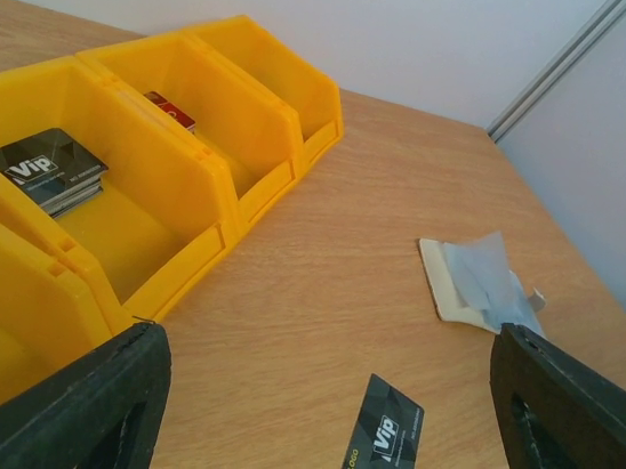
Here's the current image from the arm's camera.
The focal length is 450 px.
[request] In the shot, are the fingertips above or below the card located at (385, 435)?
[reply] above
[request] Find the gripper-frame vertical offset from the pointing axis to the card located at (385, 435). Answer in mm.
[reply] down 237 millimetres
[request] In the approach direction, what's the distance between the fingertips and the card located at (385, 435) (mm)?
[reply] 149 millimetres
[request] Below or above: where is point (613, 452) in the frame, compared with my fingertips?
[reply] below
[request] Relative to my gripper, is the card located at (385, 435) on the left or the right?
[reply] right
